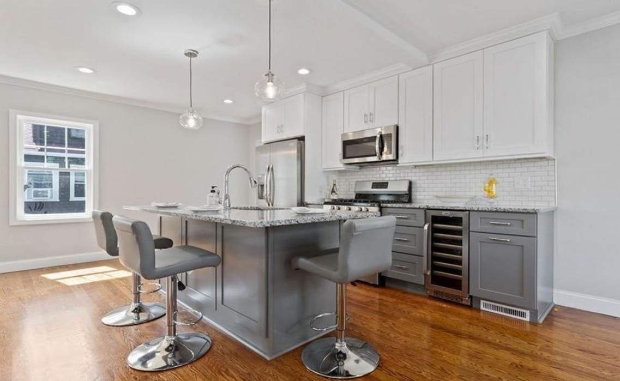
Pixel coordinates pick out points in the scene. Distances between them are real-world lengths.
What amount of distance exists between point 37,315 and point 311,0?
3.38m

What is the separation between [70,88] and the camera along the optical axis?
4.48m

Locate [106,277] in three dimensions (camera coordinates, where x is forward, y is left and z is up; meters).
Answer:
(3.90, 2.46, -1.06)

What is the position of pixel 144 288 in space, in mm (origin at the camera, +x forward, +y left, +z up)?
(3414, 1752, -1041)

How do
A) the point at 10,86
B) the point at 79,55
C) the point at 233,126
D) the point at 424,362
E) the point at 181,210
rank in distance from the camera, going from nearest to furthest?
1. the point at 424,362
2. the point at 181,210
3. the point at 79,55
4. the point at 10,86
5. the point at 233,126

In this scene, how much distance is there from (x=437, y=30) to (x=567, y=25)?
3.72 ft

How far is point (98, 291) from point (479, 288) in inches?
147

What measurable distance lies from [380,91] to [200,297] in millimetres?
3035

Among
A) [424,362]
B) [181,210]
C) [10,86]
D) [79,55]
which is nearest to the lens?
[424,362]

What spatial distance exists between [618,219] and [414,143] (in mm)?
1871

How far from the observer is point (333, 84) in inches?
173

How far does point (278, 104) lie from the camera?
4824 millimetres

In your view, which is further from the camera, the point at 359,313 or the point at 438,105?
the point at 438,105

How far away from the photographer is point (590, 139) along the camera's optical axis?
2.85 metres

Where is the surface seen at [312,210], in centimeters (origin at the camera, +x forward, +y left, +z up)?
(239, -2, -15)

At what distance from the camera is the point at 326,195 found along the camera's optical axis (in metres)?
4.71

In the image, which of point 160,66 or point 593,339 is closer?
point 593,339

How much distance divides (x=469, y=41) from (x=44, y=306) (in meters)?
4.71

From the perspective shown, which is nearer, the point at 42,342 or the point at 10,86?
the point at 42,342

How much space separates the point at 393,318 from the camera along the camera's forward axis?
8.77 ft

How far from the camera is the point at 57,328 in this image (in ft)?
8.07

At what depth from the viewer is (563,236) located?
299cm

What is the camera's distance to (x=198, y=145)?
592cm
